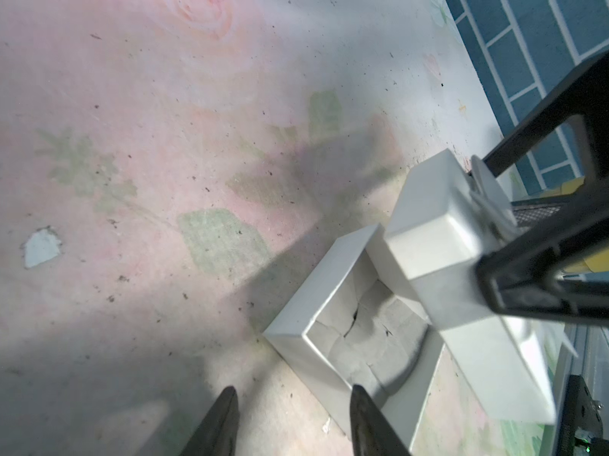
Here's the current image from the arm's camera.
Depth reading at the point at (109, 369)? ~7.9 centimeters.
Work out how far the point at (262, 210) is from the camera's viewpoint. ~13.0 centimeters.
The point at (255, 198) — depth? ~12.9 centimeters.
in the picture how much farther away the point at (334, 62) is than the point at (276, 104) ~4.6 centimeters.
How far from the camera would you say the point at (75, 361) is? ~7.6 centimeters.
